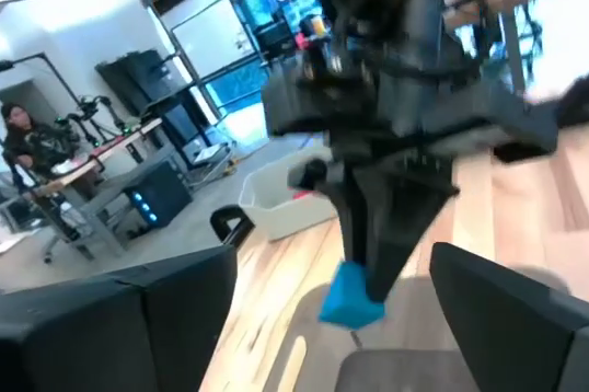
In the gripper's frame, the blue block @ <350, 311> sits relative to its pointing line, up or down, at 6.9 centimeters down.
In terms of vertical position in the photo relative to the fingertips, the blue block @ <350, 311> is further down.
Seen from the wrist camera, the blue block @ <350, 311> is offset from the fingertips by 1.8 centimeters right.
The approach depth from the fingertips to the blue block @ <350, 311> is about 6.5 centimeters.
